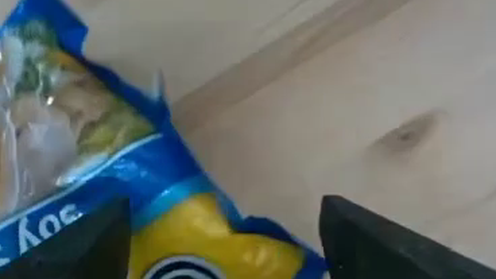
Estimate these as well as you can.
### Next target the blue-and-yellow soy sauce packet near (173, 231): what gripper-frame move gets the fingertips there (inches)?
Left by 0.5 inches / down by 0.0 inches / back by 0.3 inches

